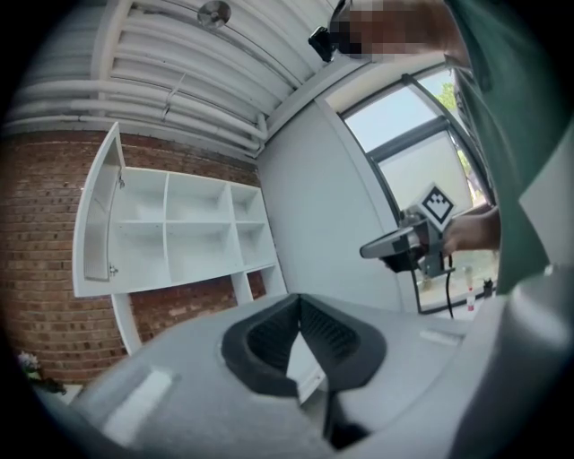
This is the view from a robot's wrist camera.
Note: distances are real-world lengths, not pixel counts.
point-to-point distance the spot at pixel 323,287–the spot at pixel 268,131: 177.7 centimetres
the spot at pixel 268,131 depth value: 139.4 centimetres
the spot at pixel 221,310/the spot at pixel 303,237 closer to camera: the spot at pixel 221,310
